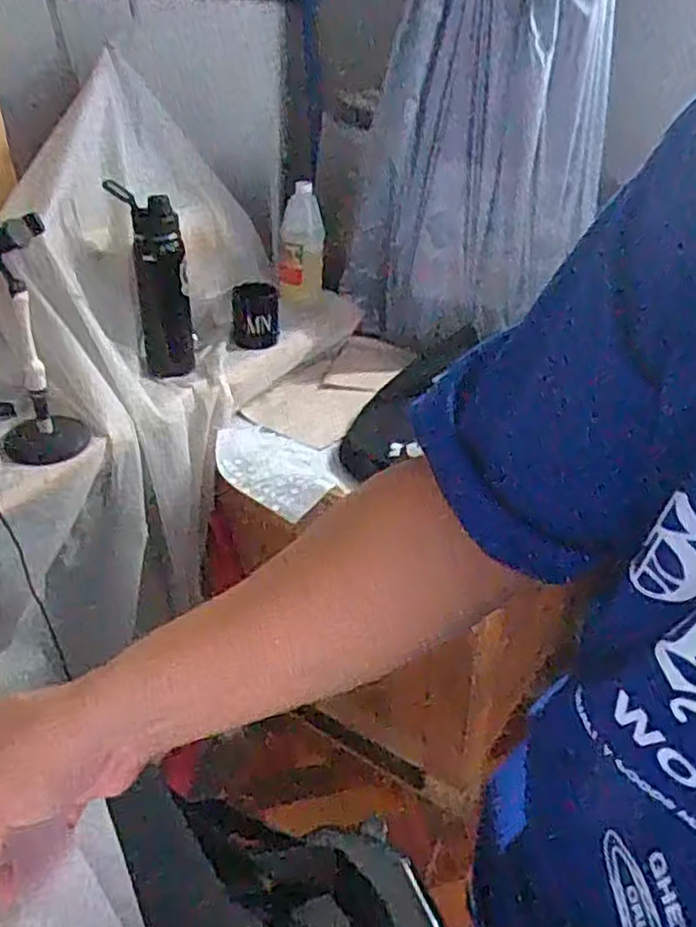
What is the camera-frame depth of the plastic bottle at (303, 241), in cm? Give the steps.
Edges: (303, 181), (297, 301)
Real size across the line of sight ≈ 24.8 cm
Size in pixels = √((303 − 297)² + (301 − 181)²) = 120 px
Focal length ≈ 730 px
Depth = focal length × real size ÷ size in pixels = 730 × 24.8 ÷ 120 = 150.9 cm
